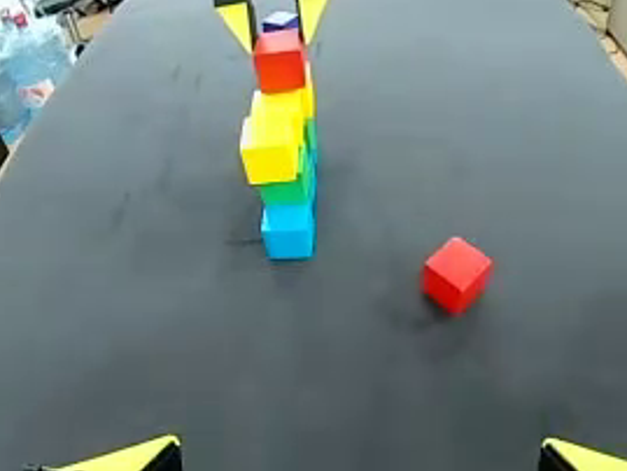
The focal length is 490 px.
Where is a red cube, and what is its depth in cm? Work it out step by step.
Position in the image: (458, 273)
Edges: (431, 299), (479, 251)
Apparent span = √((479 − 431)² + (299 − 251)²) = 68 px
Real span ≈ 4.2 cm
Depth = focal length × real span / apparent span = 490 × 4.2 / 68 = 30.3 cm
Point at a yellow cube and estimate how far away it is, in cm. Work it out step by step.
Position in the image: (271, 145)
Edges: (265, 182), (273, 122)
Apparent span = √((273 − 265)² + (182 − 122)²) = 61 px
Real span ≈ 3.7 cm
Depth = focal length × real span / apparent span = 490 × 3.7 / 61 = 29.7 cm
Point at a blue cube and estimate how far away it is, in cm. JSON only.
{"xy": [285, 222], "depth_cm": 31.8}
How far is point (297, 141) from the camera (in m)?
0.297
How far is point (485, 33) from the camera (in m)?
0.517
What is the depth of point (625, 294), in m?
0.306
